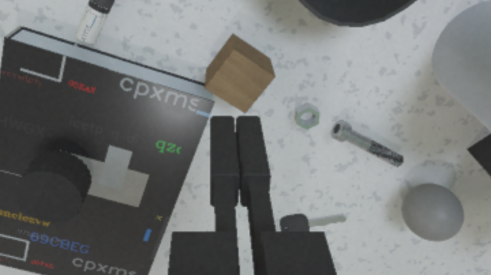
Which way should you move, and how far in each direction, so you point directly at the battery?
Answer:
left: 0.077 m; up: 0.010 m
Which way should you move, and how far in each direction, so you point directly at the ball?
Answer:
right: 0.150 m; down: 0.134 m
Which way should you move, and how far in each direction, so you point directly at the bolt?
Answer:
right: 0.102 m; down: 0.092 m
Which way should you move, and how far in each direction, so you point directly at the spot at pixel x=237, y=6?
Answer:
right: 0.009 m; up: 0.004 m
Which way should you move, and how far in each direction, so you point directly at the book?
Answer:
left: 0.074 m; down: 0.086 m
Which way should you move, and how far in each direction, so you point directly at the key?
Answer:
right: 0.069 m; down: 0.177 m
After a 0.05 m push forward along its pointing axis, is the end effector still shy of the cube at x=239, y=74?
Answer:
yes
